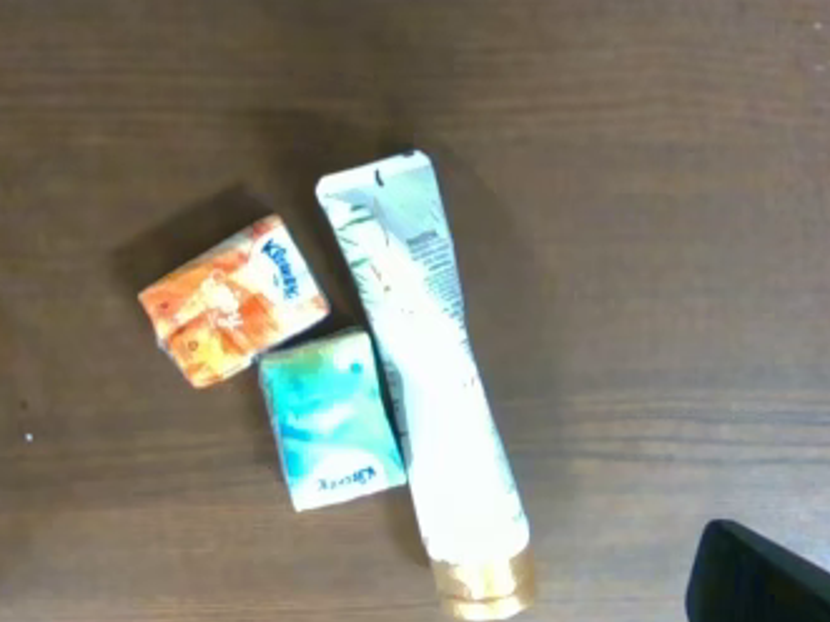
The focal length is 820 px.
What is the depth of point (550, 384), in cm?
40.4
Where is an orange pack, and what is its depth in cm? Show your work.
Pixel: (239, 297)
Edges: (162, 348), (304, 263)
Apparent size = sqrt((304 - 162)**2 + (348 - 263)**2) = 165 px
Actual size ~ 7.6 cm
Depth = focal length * actual size / apparent size = 820 * 7.6 / 165 = 37.8 cm
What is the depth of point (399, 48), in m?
0.397
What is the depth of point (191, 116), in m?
0.394
